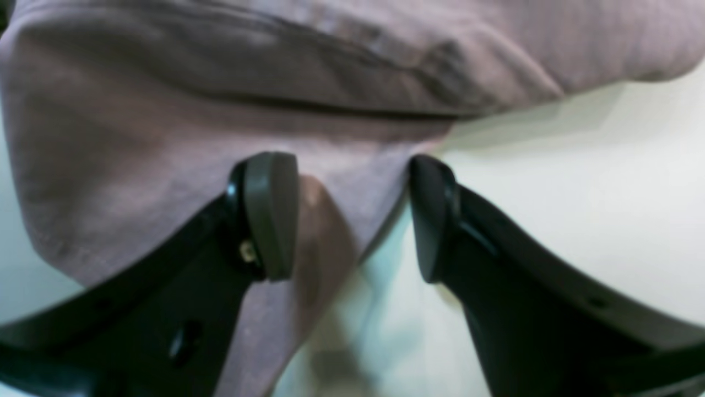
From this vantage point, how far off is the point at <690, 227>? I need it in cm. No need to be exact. roughly 11 centimeters
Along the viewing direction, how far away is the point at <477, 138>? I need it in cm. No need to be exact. roughly 11 centimeters
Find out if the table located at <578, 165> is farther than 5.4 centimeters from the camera yes
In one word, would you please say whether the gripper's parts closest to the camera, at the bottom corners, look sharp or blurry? Blurry
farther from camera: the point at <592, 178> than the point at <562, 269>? yes
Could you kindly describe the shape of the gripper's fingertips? Flat-sided with rounded corners
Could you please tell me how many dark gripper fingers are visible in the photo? There are two dark gripper fingers visible.
